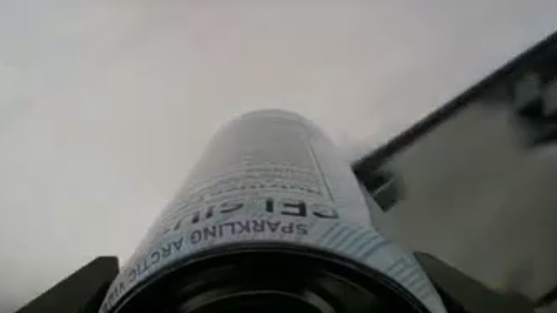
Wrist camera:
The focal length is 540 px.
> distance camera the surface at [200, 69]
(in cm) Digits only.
41.9
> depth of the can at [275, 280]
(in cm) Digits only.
6.9
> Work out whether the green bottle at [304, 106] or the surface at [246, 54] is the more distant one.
Not in view
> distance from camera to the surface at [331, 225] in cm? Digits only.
7.9
